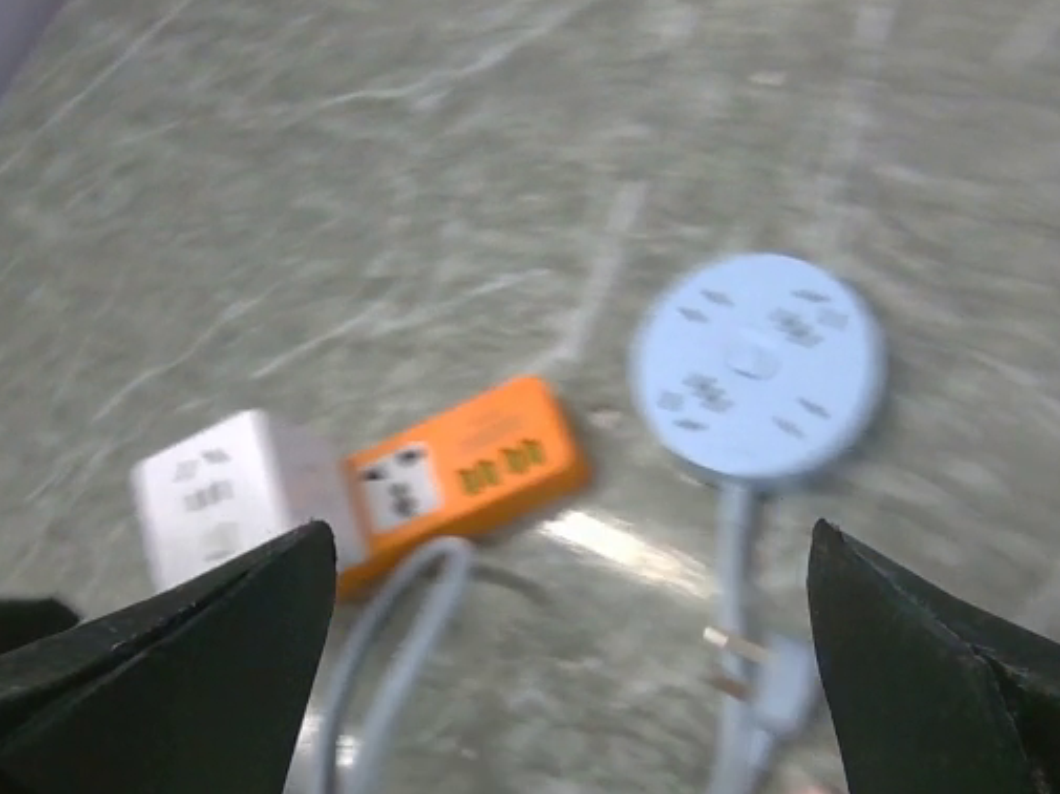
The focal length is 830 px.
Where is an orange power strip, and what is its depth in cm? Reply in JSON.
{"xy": [498, 458], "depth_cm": 35.9}
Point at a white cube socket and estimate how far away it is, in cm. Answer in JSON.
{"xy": [255, 475], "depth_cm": 31.5}
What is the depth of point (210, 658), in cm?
10.5
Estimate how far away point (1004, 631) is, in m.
0.096
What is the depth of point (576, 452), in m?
0.360
